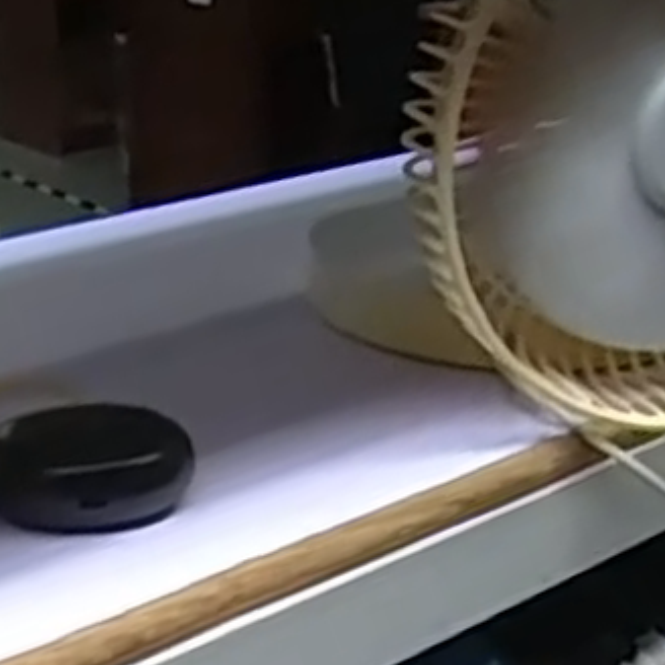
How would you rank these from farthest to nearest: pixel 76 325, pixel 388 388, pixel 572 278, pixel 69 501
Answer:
pixel 76 325, pixel 388 388, pixel 572 278, pixel 69 501

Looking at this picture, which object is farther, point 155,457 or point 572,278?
point 572,278

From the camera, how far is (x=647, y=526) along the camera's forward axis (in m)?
0.517

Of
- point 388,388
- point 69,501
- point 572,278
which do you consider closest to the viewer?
point 69,501

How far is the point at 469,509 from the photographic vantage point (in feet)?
1.533

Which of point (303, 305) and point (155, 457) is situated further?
point (303, 305)

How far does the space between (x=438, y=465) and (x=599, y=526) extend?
0.254 ft

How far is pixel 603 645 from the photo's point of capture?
60.3 centimetres

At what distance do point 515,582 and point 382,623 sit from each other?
0.061m

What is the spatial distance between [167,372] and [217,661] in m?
0.172

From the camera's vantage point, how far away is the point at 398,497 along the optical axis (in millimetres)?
444

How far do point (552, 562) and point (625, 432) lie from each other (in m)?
0.051

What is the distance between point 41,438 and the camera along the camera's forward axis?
43.9cm

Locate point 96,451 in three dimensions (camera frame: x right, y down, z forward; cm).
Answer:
(-7.2, 3.6, 43.4)

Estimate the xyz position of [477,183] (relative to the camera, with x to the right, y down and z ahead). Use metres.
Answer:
(0.050, -0.052, 0.495)

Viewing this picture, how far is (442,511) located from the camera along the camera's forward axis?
18.06 inches

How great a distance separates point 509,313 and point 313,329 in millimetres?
97

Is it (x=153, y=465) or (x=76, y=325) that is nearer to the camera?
(x=153, y=465)

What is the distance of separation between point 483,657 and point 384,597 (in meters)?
0.159

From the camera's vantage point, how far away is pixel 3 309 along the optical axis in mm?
649

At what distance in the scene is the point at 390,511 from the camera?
1.449 ft

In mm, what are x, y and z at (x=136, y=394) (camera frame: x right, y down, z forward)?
(-76, 24, 550)

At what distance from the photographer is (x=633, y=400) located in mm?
515
